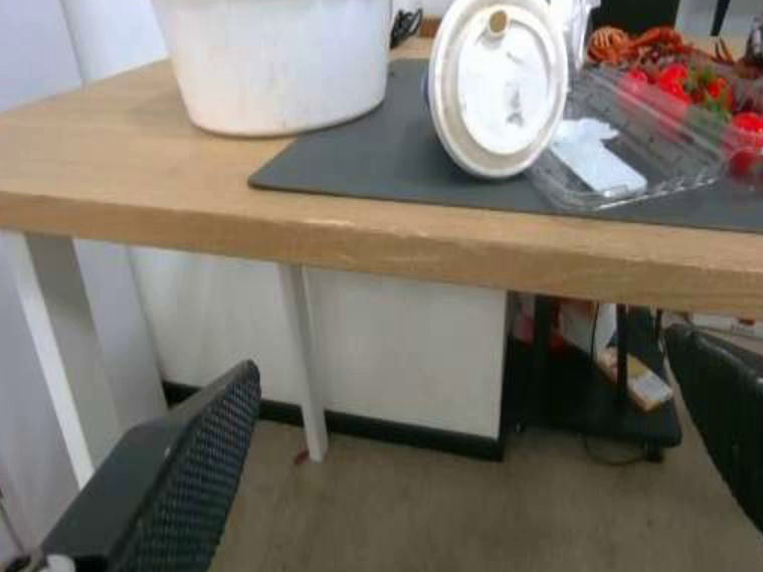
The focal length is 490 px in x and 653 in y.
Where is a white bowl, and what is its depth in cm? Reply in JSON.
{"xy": [278, 46], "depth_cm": 37.3}
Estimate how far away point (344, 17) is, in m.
0.385
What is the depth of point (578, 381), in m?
1.267
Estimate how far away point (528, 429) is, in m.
1.234
